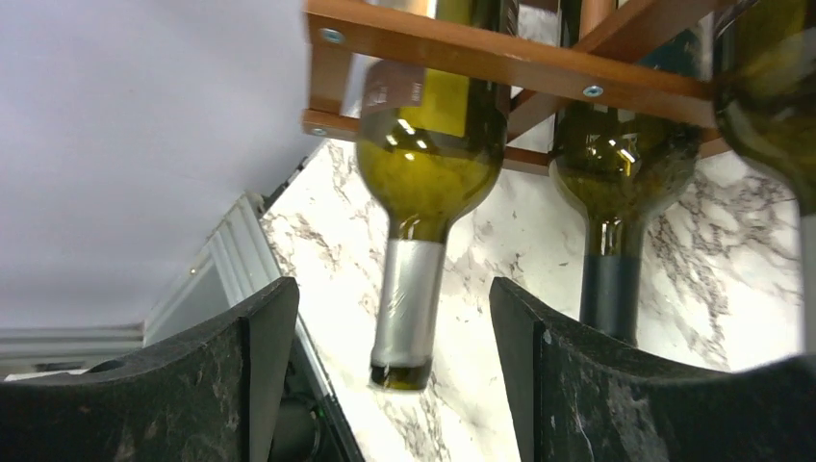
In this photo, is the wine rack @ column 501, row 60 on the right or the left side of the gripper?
right
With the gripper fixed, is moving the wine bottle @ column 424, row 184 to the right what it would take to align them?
no
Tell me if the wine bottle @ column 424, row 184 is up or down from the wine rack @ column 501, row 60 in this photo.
down
